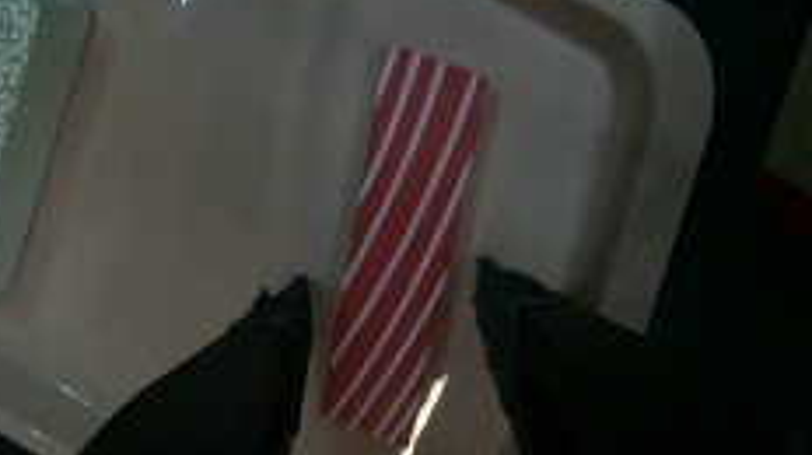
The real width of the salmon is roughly 2.6 cm.
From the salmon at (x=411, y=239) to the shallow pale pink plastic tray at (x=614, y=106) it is 5.8 cm.
